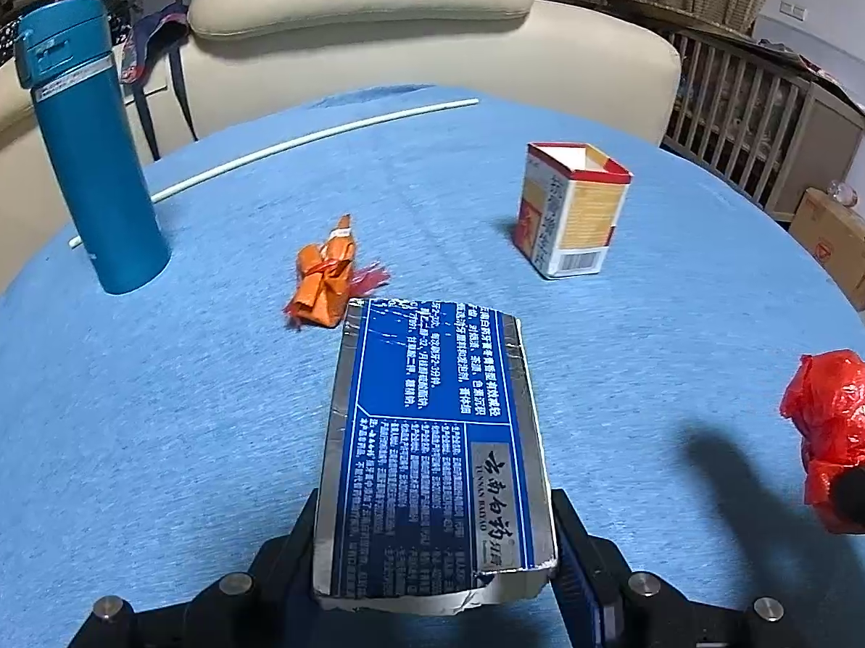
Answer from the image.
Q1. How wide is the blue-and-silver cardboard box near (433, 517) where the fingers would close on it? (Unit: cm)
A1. 5.4 centimetres

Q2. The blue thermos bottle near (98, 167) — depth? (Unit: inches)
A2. 7.8 inches

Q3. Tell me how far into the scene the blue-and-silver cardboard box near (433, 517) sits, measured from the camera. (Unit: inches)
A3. 3.8 inches

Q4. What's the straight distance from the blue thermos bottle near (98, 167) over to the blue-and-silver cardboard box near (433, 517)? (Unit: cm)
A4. 28.9 centimetres

